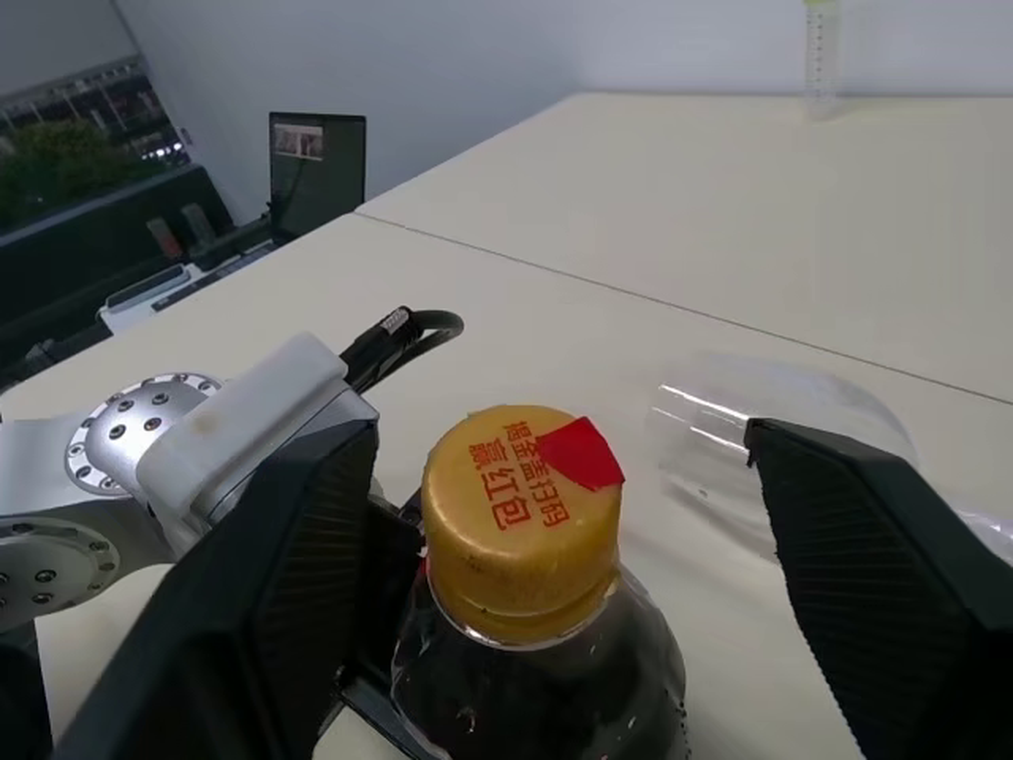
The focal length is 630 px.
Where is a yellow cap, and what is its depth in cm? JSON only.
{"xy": [523, 542], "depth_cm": 8.1}
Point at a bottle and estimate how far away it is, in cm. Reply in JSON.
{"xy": [535, 653], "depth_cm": 9.7}
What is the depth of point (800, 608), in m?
0.086
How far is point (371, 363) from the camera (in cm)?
16.9
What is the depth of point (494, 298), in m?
0.457
